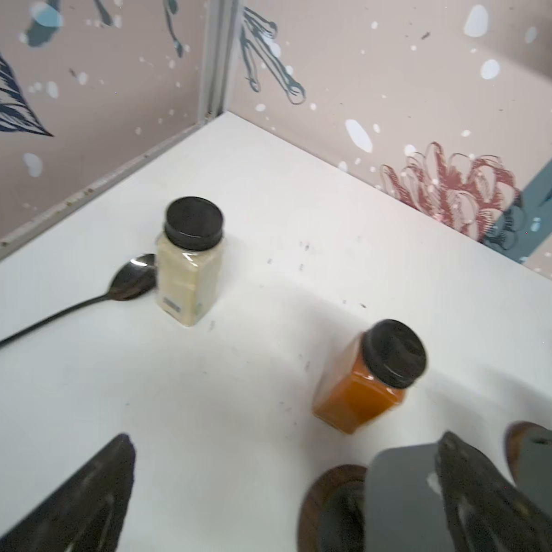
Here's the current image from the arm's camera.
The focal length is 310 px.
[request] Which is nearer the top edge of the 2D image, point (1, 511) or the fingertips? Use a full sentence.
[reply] The fingertips are nearer the top of the 2D image than point (1, 511).
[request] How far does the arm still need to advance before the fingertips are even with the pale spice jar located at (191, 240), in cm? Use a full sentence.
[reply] To be level with the pale spice jar located at (191, 240), the gripper must still advance 14.3cm.
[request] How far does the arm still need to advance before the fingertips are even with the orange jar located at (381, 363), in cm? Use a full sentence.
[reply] To be level with the orange jar located at (381, 363), the gripper must still advance 8.9cm.
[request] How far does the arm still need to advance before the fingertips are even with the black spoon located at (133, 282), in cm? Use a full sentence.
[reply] To be level with the black spoon located at (133, 282), the gripper must still advance 18.8cm.
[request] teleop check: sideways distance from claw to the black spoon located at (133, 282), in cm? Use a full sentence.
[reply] To be in line with the black spoon located at (133, 282), the fingertips should slide 13.3cm to the left.
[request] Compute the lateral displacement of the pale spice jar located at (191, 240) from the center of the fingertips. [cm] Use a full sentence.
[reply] Laterally, the pale spice jar located at (191, 240) lies away from the gripper tips by 6.2cm to the left.
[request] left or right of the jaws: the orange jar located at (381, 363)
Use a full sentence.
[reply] With the gripper as reference, the orange jar located at (381, 363) sits to the right.
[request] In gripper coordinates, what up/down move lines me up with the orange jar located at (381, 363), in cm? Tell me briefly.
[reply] Move the gripper 5.1cm down.
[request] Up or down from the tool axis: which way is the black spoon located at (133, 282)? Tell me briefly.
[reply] You'd move down.
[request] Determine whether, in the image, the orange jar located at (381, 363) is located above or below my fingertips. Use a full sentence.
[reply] The orange jar located at (381, 363) appears above the fingertips in the image.
